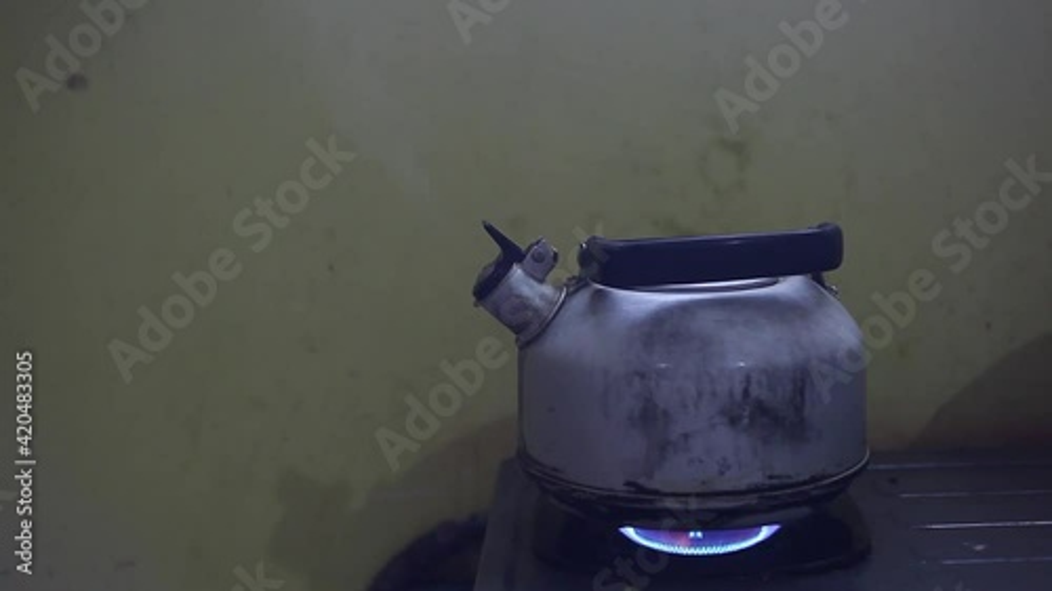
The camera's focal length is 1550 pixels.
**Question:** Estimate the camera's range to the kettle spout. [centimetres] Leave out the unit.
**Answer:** 94.7

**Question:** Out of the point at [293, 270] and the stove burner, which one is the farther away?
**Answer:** point at [293, 270]

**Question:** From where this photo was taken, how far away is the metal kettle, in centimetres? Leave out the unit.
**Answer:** 88.7

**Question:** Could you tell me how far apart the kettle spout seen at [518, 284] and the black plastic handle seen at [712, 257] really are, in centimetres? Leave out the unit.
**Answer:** 12.3

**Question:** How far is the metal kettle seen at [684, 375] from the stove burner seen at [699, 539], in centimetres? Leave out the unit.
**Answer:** 11.1

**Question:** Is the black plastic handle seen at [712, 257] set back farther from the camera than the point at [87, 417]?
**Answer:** no

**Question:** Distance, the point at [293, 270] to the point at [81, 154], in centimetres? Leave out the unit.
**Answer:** 18.3

